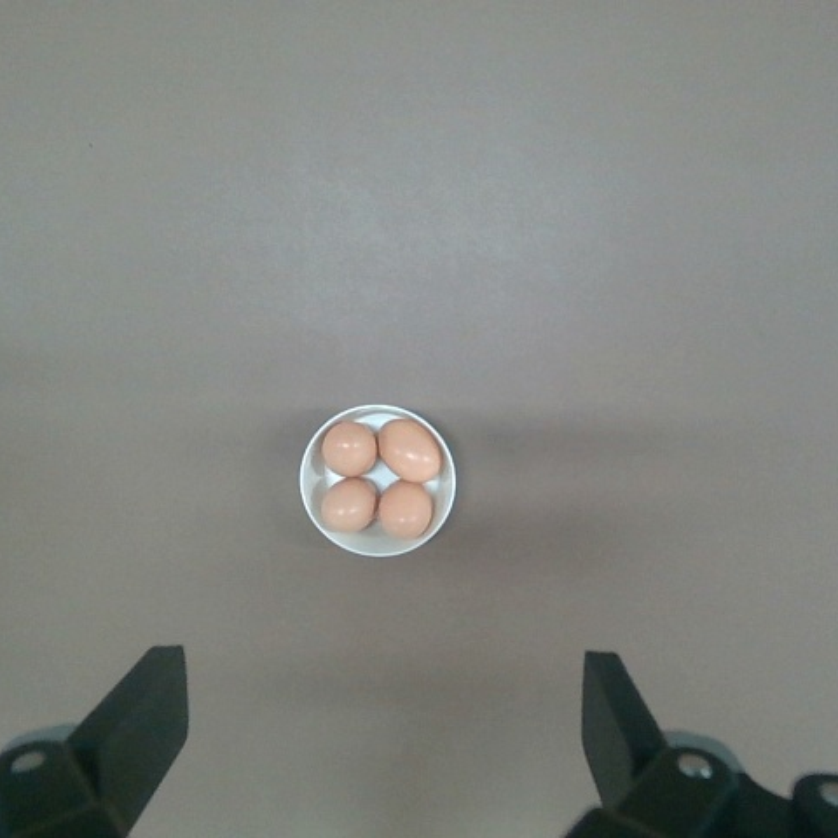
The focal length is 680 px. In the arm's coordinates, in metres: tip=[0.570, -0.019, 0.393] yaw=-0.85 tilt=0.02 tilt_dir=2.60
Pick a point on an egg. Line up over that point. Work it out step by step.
Egg: pixel (409, 449)
Going straight down, the gripper lands at: (426, 442)
Gap right in the image ≈ -0.013 m
Gap up in the image ≈ -0.004 m
Image right, in the arm's axes = (cos(yaw), sin(yaw)) = (cos(-0.85), sin(-0.85)) = (0.660, -0.751)
Image up, in the arm's axes = (-sin(yaw), cos(yaw)) = (0.751, 0.660)
Move = gap right * image right + gap up * image up = -0.013 * (0.660, -0.751) + (-0.004) * (0.751, 0.660) = (-0.012, 0.007) m
Target = tip + move = (0.570, -0.019) + (-0.012, 0.007) = (0.558, -0.012) m
Distance to move = sqrt((-0.012)^2 + 0.007^2) = 0.014 m
Lined up already (within 0.02 m)? 0.014 < 0.02, so yes
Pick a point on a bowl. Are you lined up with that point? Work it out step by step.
Bowl: pixel (374, 542)
Going straight down, the gripper lands at: (426, 442)
Gap right in the image ≈ -0.044 m
Gap up in the image ≈ -0.080 m
Image right, in the arm's axes = (cos(yaw), sin(yaw)) = (cos(-0.85), sin(-0.85)) = (0.660, -0.751)
Image up, in the arm's axes = (-sin(yaw), cos(yaw)) = (0.751, 0.660)
Move = gap right * image right + gap up * image up = -0.044 * (0.660, -0.751) + (-0.080) * (0.751, 0.660) = (-0.089, -0.020) m
Target = tip + move = (0.570, -0.019) + (-0.089, -0.020) = (0.481, -0.039) m
Distance to move = sqrt((-0.089)^2 + (-0.020)^2) = 0.091 m
Lined up (within 0.02 m)? 0.091 >= 0.02, so no
